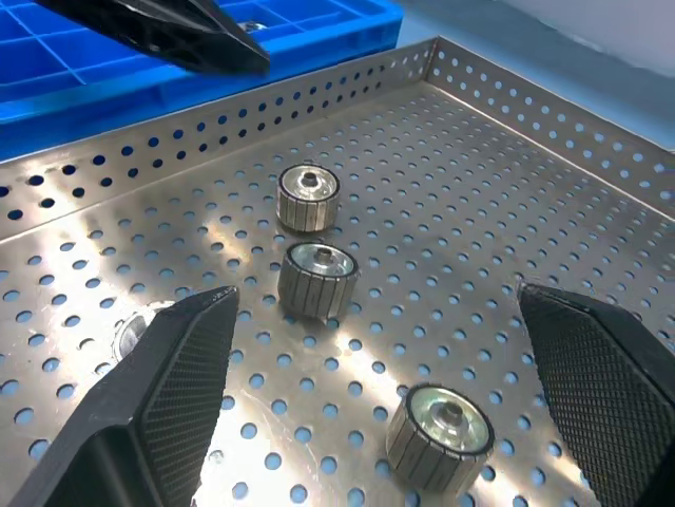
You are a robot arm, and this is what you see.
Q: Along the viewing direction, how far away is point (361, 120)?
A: Maybe 35.7 cm.
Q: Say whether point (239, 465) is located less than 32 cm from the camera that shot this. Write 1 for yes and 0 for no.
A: 1
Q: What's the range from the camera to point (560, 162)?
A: Roughly 35.6 cm.
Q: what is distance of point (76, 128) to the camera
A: Point (76, 128) sits about 23.0 cm away.
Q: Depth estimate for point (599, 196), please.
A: Close to 33.0 cm.
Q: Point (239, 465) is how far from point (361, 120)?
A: That's roughly 28.3 cm.
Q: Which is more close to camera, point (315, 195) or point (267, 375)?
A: It's point (267, 375).
